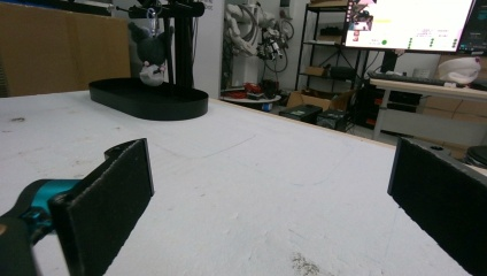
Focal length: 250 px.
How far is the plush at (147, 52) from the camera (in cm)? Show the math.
True span ≈ 10.4 cm
Endpoints: (144, 82), (150, 33)
Apparent span = √((150 - 144)² + (82 - 33)²) = 49 px
Depth = focal length × true span / apparent span = 250 × 10.4 / 49 = 53.1 cm
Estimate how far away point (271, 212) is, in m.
0.21
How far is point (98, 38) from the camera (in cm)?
178.1
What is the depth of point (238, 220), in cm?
20.1
